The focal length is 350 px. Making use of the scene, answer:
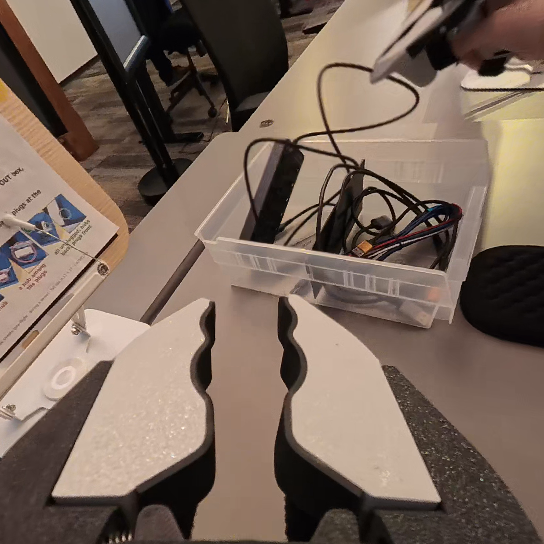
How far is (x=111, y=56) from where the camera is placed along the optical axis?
804 millimetres

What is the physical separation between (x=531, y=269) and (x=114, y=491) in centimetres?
46.0

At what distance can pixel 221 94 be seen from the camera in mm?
3064

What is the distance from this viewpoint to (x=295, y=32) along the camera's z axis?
12.192ft

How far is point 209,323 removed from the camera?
0.115 meters

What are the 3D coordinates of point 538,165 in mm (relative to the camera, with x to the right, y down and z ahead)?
(368, -139, 547)

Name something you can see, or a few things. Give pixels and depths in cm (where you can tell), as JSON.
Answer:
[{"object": "table", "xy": [514, 428], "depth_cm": 30.7}, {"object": "clear bin", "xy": [332, 272]}]

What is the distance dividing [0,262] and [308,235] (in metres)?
0.383

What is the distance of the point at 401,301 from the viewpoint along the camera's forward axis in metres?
0.374

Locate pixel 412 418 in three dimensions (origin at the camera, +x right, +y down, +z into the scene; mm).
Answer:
(31, 33, 76)

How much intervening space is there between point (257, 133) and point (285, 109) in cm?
15.5

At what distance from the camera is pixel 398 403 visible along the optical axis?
8.0 cm

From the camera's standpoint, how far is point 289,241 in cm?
54.8

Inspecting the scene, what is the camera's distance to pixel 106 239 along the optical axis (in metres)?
0.381
